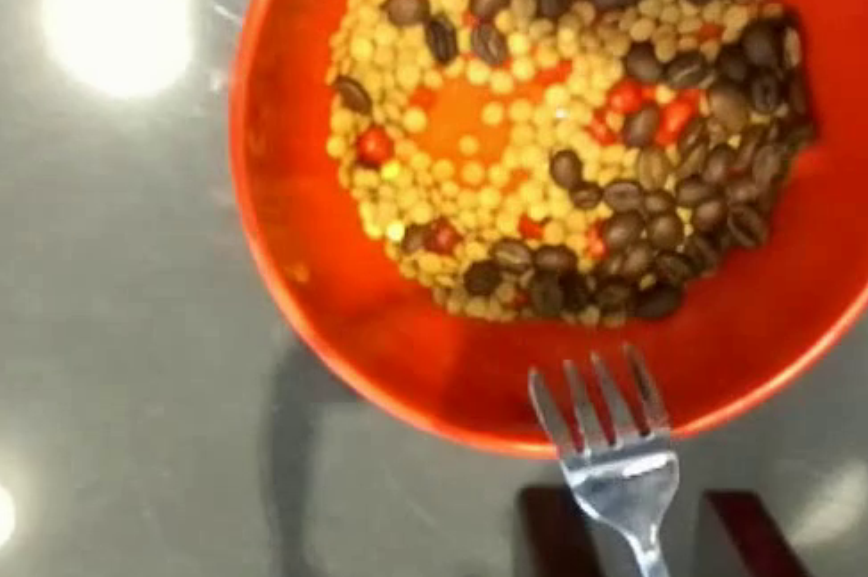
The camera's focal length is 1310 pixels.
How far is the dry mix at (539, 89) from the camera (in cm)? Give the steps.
Actual size: about 10.2 cm
Opposite edges: (333, 120), (800, 52)
Apparent size = sqrt((800 - 333)^2 + (120 - 52)^2) = 472 px
Distance from the camera = focal length * actual size / apparent size = 1310 * 10.2 / 472 = 28.3 cm
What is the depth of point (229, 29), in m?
0.295
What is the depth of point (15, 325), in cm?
32.6
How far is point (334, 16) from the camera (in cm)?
27.9
